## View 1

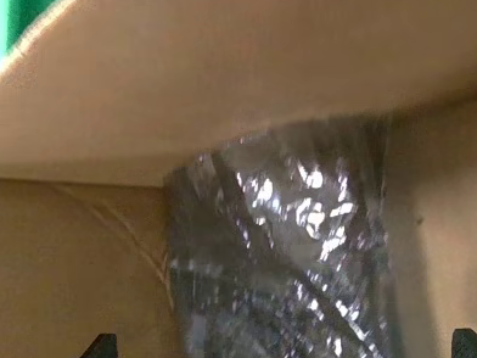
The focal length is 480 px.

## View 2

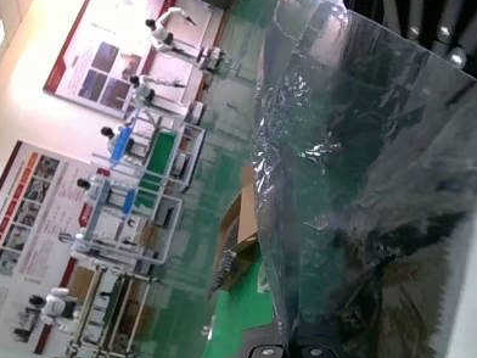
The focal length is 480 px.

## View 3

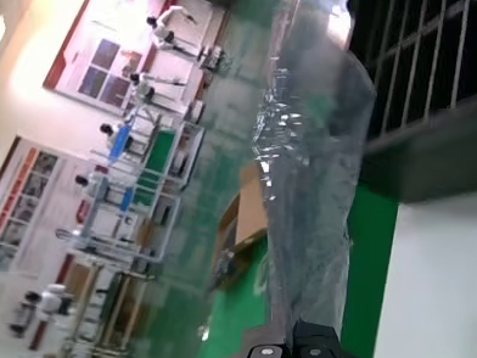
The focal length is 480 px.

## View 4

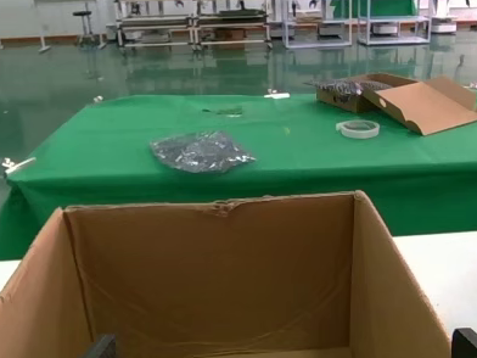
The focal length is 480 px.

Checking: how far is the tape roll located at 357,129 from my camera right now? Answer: Roughly 106 cm from the viewpoint.
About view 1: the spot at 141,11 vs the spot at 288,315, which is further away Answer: It's the spot at 288,315.
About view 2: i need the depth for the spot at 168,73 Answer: It's 810 cm away.
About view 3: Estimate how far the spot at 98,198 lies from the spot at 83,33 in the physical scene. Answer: Roughly 295 cm in a straight line.
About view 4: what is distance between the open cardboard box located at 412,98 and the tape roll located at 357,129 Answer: Somewhere around 19 cm.
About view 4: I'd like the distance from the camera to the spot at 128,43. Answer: Around 671 cm.
